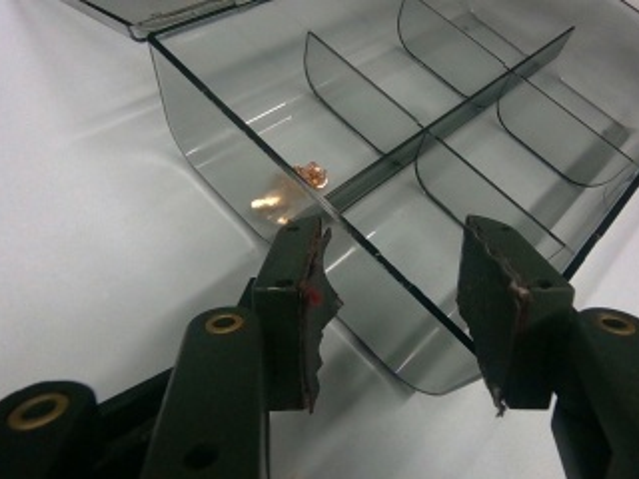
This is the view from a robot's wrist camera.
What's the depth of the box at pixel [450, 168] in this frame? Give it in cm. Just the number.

17.0

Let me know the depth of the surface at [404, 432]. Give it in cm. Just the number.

12.0

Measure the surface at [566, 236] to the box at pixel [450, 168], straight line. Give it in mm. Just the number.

53

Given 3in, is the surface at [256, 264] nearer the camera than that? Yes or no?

No

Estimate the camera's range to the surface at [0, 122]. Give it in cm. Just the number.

15.3

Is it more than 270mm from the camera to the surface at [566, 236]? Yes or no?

No

